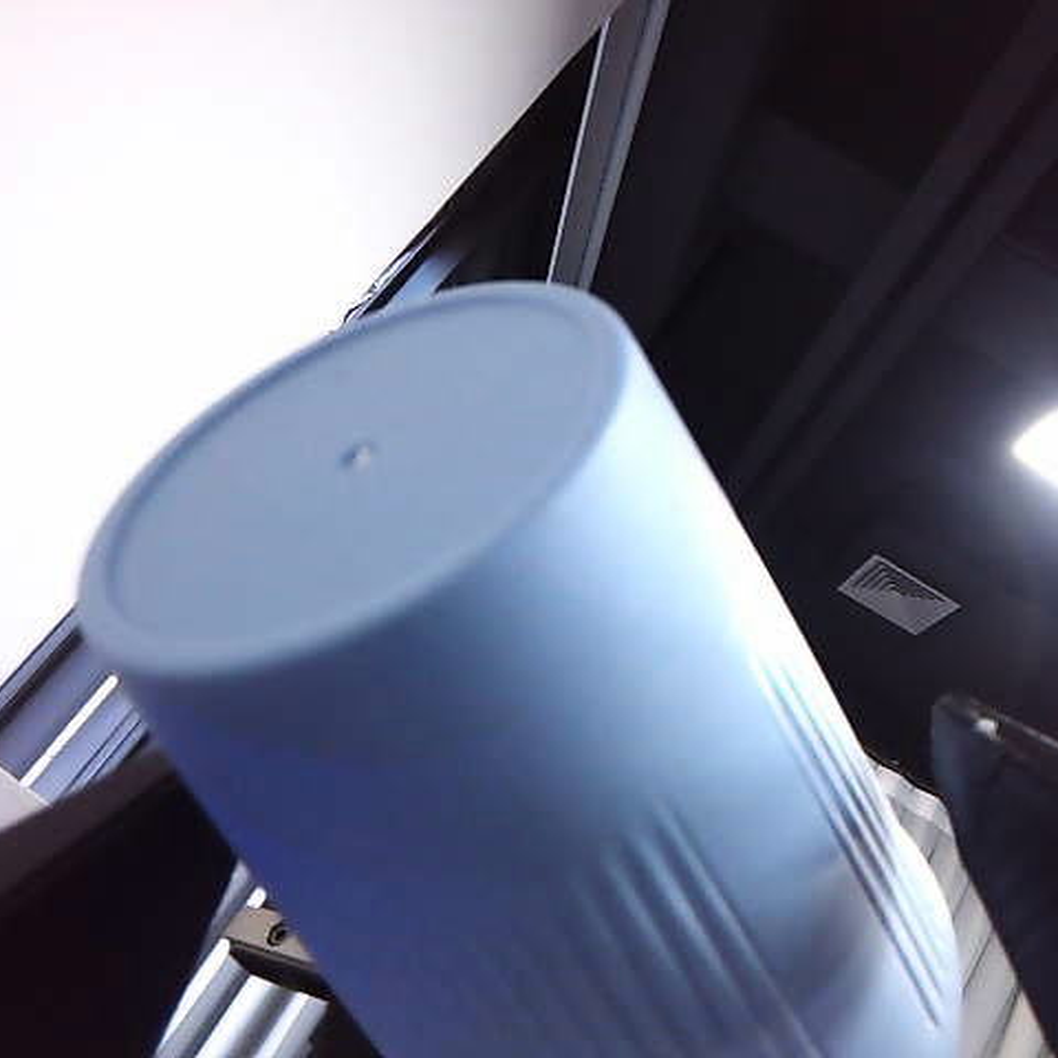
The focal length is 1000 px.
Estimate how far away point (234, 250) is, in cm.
118.7
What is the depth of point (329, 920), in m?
0.096
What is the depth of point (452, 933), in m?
0.094
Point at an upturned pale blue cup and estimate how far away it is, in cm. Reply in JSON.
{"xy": [474, 660], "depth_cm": 8.2}
